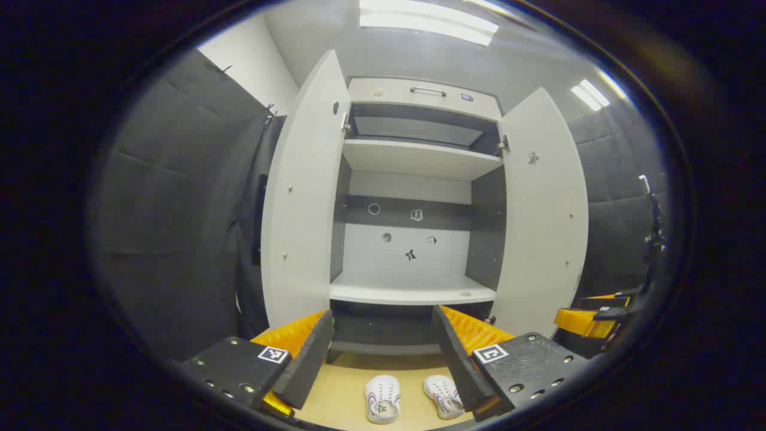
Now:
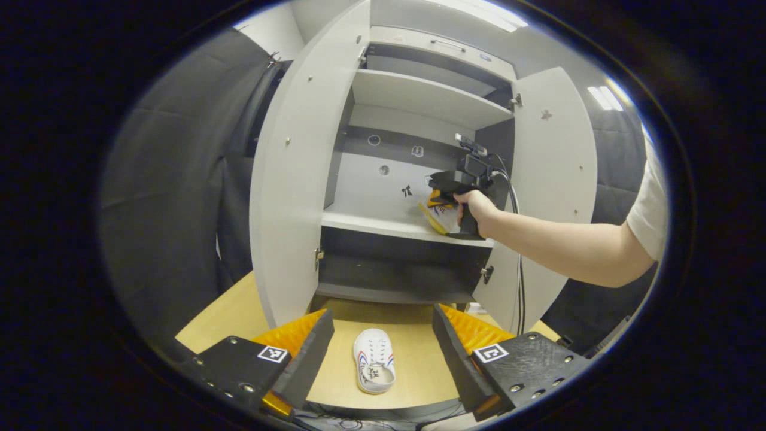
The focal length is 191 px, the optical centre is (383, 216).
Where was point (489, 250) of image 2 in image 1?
[491, 303]
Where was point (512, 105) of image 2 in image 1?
[500, 150]
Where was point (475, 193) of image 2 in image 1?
moved
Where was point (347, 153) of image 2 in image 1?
[350, 224]
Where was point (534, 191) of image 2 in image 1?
[528, 243]
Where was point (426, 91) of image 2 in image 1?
[414, 155]
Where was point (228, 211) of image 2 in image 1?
[245, 271]
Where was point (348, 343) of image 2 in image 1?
[360, 387]
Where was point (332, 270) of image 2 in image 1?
[345, 331]
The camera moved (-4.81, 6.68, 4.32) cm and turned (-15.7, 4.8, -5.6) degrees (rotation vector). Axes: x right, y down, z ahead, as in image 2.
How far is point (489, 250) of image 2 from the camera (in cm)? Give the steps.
Same point in image 1: (491, 303)
Lens distortion: too large to triangulate
Depth ≈ 47.6 cm
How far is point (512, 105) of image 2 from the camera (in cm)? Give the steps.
Same point in image 1: (500, 150)
Lens distortion: too large to triangulate
Depth ≈ 38.0 cm
